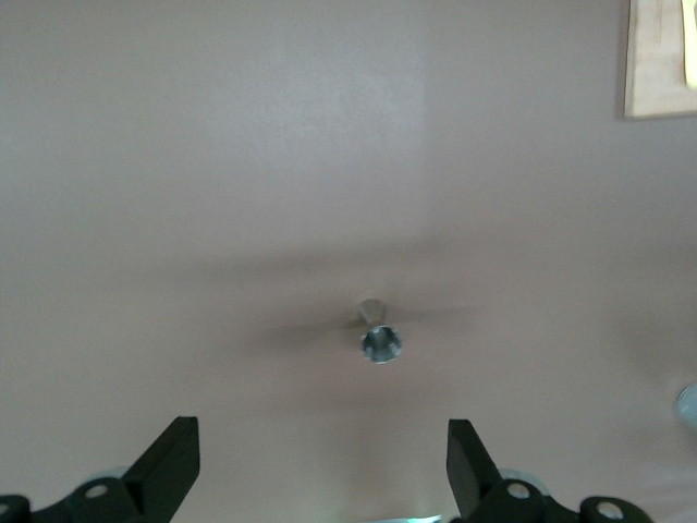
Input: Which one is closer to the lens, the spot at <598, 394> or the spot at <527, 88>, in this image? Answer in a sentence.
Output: The spot at <527, 88> is closer to the camera.
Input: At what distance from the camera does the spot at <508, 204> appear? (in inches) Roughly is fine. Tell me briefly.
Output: Somewhere near 23 inches.
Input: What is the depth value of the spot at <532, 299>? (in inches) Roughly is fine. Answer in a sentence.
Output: The depth is 24 inches.
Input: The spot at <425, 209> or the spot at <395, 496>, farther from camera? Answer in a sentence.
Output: The spot at <395, 496>, it's more distant.
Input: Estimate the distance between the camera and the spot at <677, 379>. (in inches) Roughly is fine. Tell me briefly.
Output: Around 26 inches.
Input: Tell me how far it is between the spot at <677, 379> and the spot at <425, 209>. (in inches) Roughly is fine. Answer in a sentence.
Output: My estimate is 20 inches.
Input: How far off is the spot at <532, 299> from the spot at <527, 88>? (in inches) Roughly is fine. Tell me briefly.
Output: Around 11 inches.
